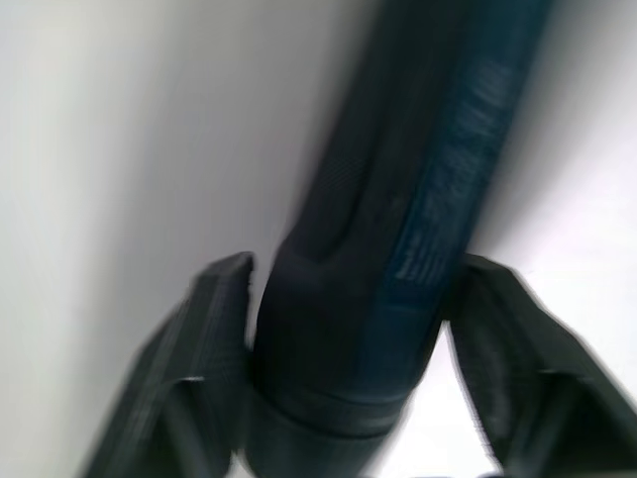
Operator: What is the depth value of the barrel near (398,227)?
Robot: 6.8 cm
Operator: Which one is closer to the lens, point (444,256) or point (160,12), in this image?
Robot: point (444,256)
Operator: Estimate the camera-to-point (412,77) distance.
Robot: 6.8 cm
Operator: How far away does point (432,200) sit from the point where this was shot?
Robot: 6.8 cm
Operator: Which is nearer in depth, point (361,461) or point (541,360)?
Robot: point (541,360)
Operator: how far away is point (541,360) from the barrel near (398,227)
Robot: 3.0 cm
